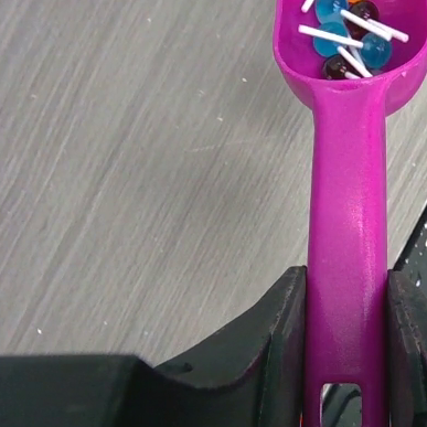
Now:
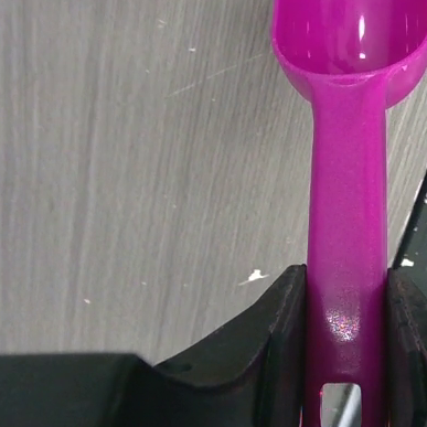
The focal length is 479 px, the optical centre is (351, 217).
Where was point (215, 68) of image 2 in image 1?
[235, 138]
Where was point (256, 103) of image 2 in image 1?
[261, 173]
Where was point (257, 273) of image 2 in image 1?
hidden
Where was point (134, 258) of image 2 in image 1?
[104, 294]
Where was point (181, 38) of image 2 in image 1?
[214, 108]
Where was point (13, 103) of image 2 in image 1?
[49, 127]
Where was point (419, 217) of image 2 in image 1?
hidden
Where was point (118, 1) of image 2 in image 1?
[171, 69]
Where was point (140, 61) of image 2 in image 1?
[174, 118]
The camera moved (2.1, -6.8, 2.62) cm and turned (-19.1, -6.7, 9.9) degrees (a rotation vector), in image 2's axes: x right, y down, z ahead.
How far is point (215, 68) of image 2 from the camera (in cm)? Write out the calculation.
Match in image 1: (235, 138)
Lens distortion: small
Without the rotation = (235, 138) rotated by (19.1, 6.7, -9.9) degrees = (256, -18)
Disparity in y = -18 - 68 = -86 px
Pixels from centre = -18 - 217 = -235 px
Depth = (focal length × move down - pixels from centre × move ahead) / disparity = (479 × (-6.8) - (-235) × 2.62) / (-86) = (-3257.2 - (-615.7)) / (-86) = -2641.5 / (-86) = 30.7 cm
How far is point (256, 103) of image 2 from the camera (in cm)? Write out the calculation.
Match in image 1: (261, 173)
Lens distortion: small
Without the rotation = (261, 173) rotated by (19.1, 6.7, -9.9) degrees = (292, 16)
Disparity in y = 16 - 103 = -87 px
Pixels from centre = 16 - 217 = -201 px
Depth = (focal length × move down - pixels from centre × move ahead) / disparity = (479 × (-6.8) - (-201) × 2.62) / (-87) = (-3257.2 - (-526.62)) / (-87) = -2730.58 / (-87) = 31.4 cm
